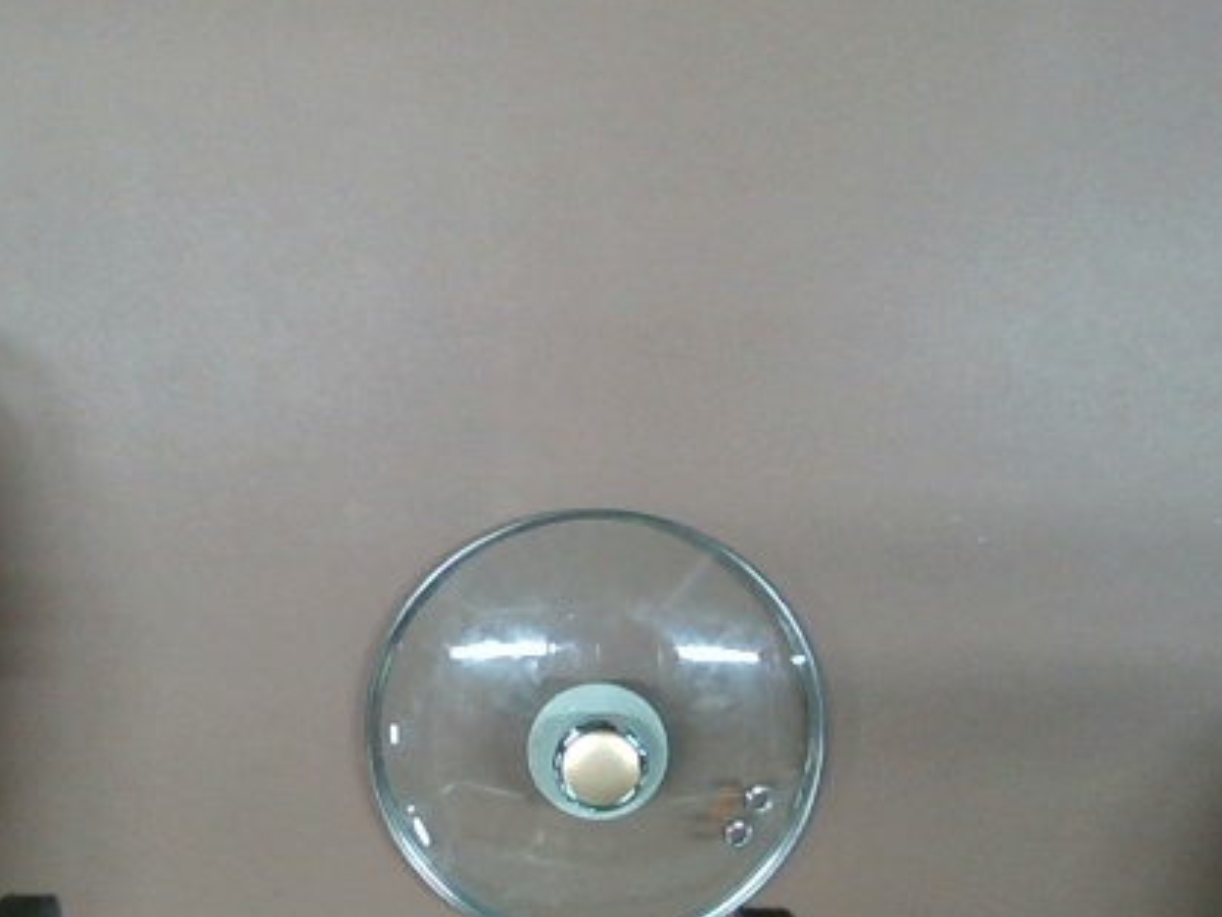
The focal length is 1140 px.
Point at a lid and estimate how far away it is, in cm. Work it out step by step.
Location: (600, 730)
Edge pixels: (368, 728), (821, 728)
Span in pixels = 821 - 368 = 453 px
Actual span ≈ 23.9 cm
Distance = focal length × actual span / span in pixels = 1140 × 23.9 / 453 = 60.1 cm
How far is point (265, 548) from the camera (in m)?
0.61
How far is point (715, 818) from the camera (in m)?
0.60
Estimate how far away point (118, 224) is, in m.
0.60
